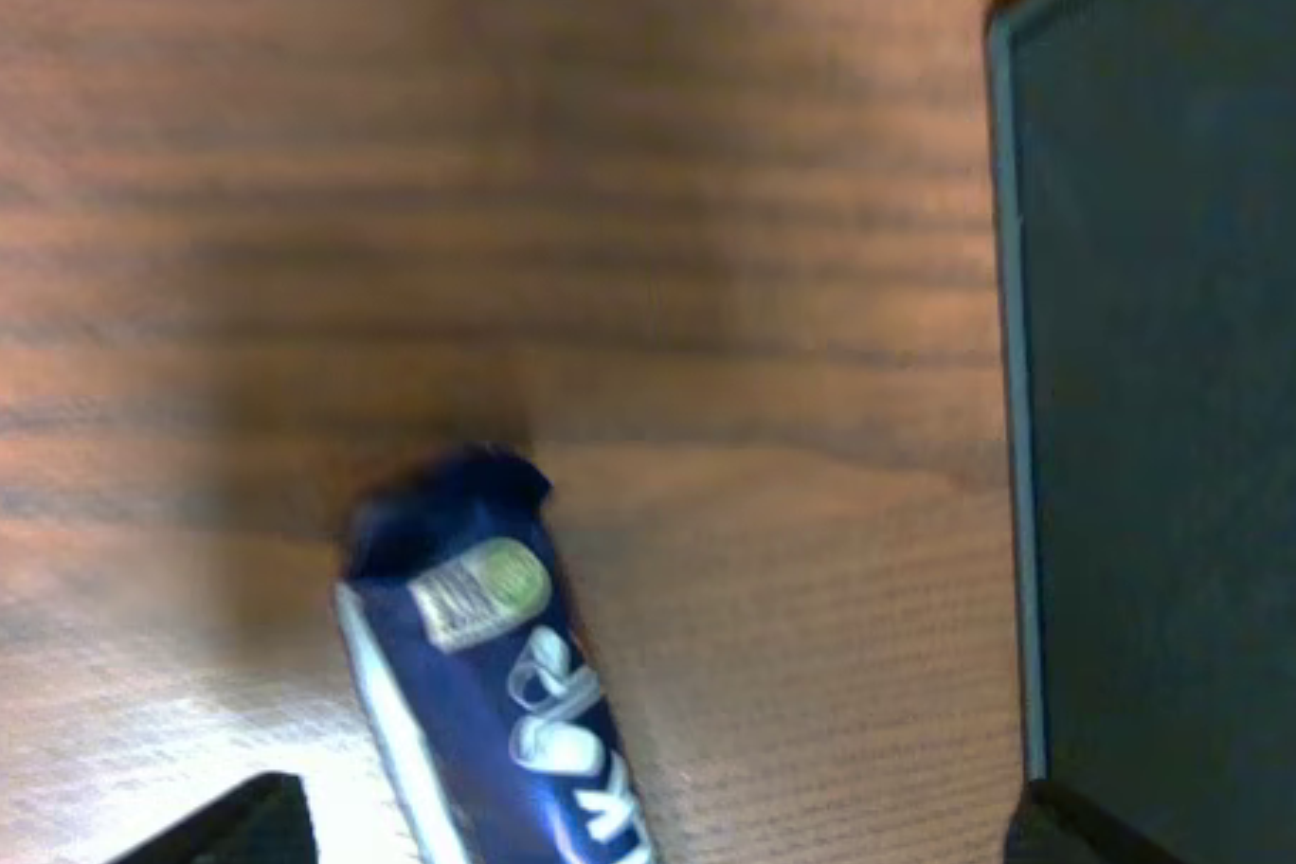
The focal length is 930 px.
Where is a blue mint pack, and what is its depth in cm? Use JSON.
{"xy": [484, 700], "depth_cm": 12.5}
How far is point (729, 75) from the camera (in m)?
0.156
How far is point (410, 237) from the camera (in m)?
0.145
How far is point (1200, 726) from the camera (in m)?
0.140
